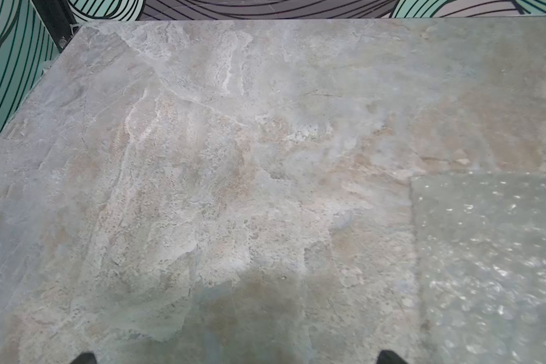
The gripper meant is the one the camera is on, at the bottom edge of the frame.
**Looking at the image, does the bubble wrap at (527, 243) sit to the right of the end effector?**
Yep.

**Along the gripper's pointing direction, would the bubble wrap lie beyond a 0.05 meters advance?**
Yep.

